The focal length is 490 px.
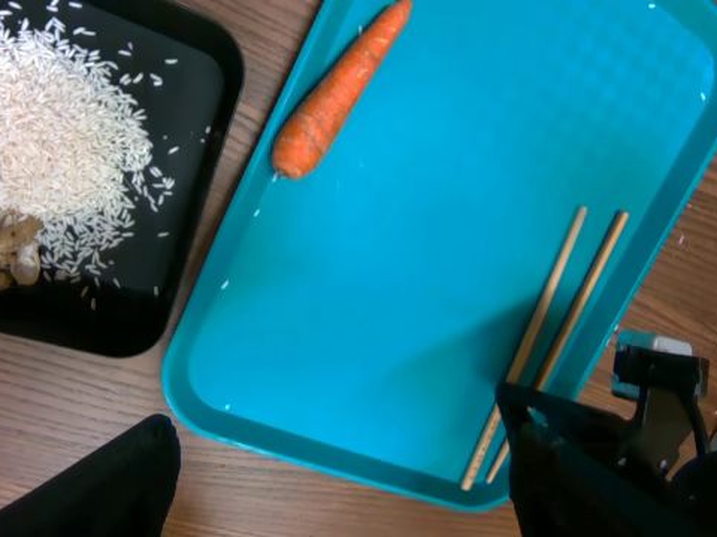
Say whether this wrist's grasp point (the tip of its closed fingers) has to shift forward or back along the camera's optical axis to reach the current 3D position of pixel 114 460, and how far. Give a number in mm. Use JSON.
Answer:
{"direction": "back", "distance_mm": 28}

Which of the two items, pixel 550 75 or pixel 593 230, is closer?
pixel 550 75

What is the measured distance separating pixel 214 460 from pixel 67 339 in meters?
0.132

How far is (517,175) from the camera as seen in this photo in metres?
0.345

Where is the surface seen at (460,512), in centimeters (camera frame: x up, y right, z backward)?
(-20.5, 8.6, -40.6)

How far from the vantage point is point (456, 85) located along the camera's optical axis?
1.044 ft

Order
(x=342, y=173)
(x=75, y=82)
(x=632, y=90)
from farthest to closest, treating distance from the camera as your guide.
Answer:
(x=632, y=90)
(x=342, y=173)
(x=75, y=82)

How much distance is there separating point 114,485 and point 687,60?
1.454 feet

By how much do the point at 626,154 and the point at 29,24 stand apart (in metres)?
0.393

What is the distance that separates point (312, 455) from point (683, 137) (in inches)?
14.52

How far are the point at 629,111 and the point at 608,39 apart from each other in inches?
2.10

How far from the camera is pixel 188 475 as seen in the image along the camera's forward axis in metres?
0.081

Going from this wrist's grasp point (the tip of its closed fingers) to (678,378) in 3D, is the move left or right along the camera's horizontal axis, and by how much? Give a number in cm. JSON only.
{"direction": "right", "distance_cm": 18.6}

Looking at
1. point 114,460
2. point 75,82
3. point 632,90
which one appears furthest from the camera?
point 632,90

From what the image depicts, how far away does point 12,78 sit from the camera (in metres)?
0.250

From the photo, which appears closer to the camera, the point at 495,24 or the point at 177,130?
the point at 177,130

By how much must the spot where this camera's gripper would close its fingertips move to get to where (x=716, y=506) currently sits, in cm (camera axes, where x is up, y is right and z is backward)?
(-6.3, 14.8, -10.3)

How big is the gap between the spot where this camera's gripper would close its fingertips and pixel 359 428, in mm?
279

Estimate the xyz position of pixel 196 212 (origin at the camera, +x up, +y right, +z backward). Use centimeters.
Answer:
(3.3, -9.4, -27.9)

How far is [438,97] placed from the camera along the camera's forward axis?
1.040ft

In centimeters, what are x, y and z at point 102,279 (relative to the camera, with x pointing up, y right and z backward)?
(-0.7, -15.4, -28.7)

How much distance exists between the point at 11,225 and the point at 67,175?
0.042 m

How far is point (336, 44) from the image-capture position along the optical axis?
29.2 cm

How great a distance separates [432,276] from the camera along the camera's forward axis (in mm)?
347

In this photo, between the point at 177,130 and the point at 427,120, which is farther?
the point at 427,120

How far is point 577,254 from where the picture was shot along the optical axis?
374 mm

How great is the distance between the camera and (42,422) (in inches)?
11.75
